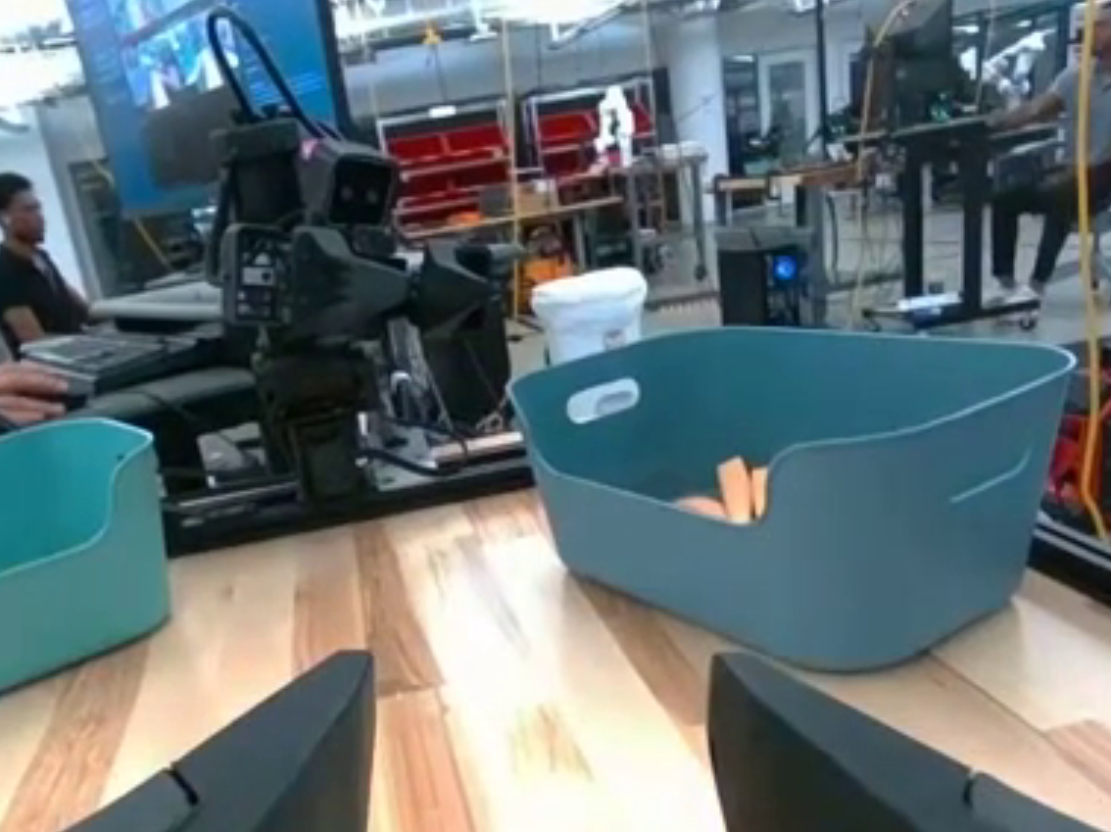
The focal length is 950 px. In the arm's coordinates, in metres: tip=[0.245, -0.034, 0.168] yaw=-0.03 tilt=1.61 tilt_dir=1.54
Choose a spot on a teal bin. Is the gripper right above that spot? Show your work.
Teal bin: at (877, 524)
Spot straight below the gripper: below the image
Error right in the image ≈ 0.157 m
Error up in the image ≈ 0.291 m
Image right, in the arm's axes = (cos(yaw), sin(yaw)) = (cos(-0.03), sin(-0.03)) = (1.000, -0.030)
Image up, in the arm's axes = (-sin(yaw), cos(yaw)) = (0.030, 1.000)
Move = error right × image right + error up × image up = 0.157 × (1.000, -0.030) + 0.291 × (0.030, 1.000) = (0.166, 0.286) m
Target = tip + move = (0.245, -0.034) + (0.166, 0.286) = (0.411, 0.252) m
Length of the move = √(0.166² + 0.286²) = 0.331 m
Lined up (within 0.02 m)? 0.331 ≥ 0.02, so no
